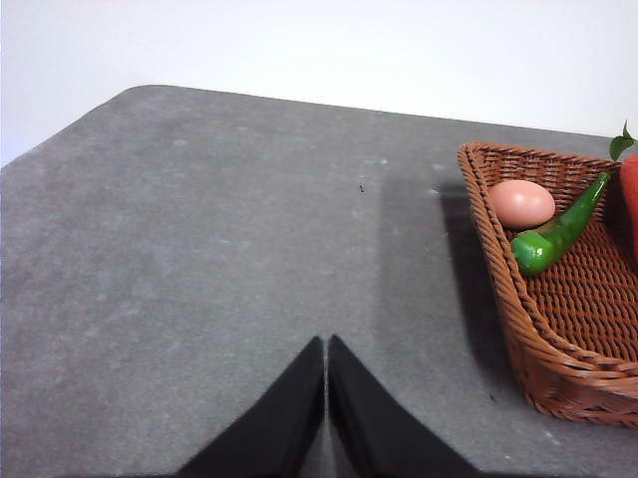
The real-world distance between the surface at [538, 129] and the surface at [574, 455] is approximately 590 mm.
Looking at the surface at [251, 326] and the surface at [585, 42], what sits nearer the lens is the surface at [251, 326].
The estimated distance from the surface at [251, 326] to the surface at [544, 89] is 606 mm.
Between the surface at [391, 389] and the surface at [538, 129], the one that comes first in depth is the surface at [391, 389].
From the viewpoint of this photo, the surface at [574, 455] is 240 mm away.
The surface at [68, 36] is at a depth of 665 mm.
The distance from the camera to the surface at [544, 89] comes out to 679 mm.
